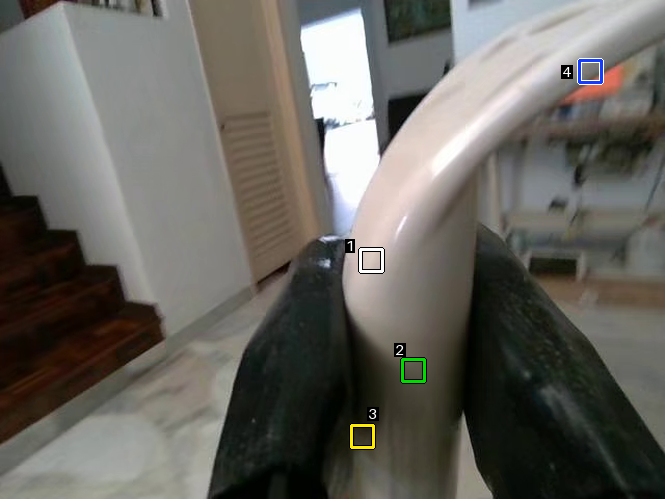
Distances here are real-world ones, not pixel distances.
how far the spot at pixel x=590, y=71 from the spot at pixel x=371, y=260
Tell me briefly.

Approximately 6cm.

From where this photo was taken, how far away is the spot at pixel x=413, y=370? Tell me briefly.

Close to 7cm.

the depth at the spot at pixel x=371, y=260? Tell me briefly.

Roughly 6cm from the viewpoint.

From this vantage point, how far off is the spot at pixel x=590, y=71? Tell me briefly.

About 8cm from the camera.

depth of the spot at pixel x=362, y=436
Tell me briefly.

Approximately 7cm.

